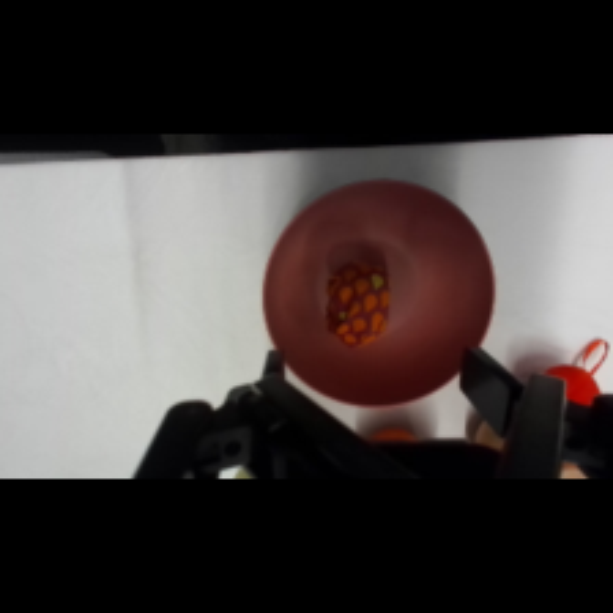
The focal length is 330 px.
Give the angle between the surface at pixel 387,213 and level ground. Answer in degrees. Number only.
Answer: 60
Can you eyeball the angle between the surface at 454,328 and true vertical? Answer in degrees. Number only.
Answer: 28
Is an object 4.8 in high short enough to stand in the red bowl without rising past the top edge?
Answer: Nope.
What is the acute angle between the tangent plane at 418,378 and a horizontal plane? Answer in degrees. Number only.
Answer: 69
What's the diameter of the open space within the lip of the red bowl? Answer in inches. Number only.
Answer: 6.5
